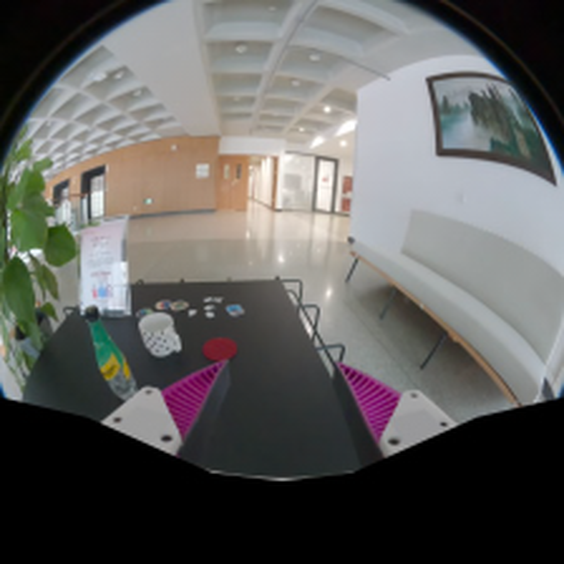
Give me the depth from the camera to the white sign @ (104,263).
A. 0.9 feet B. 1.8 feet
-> B
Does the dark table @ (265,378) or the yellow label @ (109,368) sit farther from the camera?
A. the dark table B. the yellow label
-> A
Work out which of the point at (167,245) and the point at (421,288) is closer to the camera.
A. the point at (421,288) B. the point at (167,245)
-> A
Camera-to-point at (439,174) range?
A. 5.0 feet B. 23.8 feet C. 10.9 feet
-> A
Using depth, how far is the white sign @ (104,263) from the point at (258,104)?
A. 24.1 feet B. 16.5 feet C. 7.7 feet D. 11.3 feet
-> B
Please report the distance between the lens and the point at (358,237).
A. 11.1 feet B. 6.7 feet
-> A
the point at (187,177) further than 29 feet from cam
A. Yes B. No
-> B
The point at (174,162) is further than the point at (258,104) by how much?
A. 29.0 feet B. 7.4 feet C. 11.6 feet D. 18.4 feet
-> B
